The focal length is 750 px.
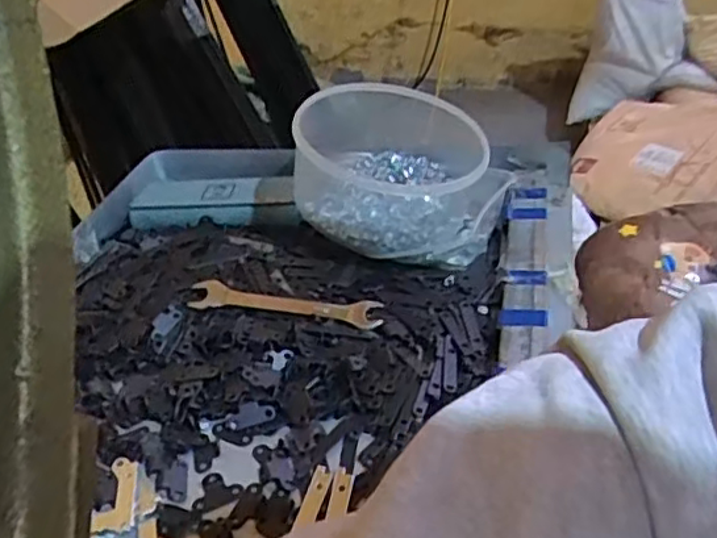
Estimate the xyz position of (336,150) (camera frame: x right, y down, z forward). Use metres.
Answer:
(-0.020, -0.106, 0.680)

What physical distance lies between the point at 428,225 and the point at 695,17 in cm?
185.3

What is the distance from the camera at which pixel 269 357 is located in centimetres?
50.4

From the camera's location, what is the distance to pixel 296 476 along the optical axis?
1.398 ft

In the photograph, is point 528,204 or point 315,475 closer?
point 315,475

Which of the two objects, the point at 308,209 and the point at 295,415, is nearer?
the point at 295,415

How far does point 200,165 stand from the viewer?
73.7 cm

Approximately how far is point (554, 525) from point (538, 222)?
342mm

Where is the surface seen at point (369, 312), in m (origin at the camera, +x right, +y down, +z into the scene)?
(0.007, 0.030, 0.528)

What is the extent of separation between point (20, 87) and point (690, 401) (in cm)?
24.7

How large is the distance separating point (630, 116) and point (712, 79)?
22.4 centimetres

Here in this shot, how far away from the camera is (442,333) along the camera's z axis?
50.8cm

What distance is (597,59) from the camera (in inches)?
85.54

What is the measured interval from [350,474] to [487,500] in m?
0.157

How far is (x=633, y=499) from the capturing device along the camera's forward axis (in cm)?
27.3

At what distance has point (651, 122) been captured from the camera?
6.584ft

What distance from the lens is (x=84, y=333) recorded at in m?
0.546

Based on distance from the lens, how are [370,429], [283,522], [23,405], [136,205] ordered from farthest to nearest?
[136,205]
[370,429]
[283,522]
[23,405]

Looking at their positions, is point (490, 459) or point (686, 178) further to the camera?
point (686, 178)

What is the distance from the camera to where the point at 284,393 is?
471 mm

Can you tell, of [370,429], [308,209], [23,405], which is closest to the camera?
[23,405]

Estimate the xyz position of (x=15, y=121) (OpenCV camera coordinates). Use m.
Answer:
(-0.064, -0.027, 0.140)

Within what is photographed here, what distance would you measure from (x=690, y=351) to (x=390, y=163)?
38.9 centimetres
